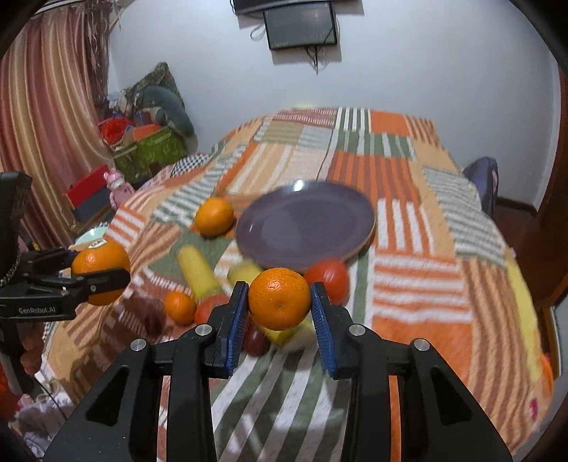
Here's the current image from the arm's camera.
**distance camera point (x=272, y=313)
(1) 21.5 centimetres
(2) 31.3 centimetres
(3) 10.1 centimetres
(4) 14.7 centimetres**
(3)

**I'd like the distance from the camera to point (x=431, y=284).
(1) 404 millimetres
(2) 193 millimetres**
(2)

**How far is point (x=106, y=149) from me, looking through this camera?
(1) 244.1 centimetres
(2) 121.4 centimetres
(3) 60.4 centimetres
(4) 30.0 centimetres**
(2)

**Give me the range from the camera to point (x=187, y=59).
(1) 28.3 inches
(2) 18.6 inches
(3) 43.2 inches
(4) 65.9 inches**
(3)

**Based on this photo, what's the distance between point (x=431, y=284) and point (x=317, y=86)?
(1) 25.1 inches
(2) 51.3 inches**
(2)

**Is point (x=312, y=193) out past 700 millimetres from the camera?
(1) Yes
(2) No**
(2)

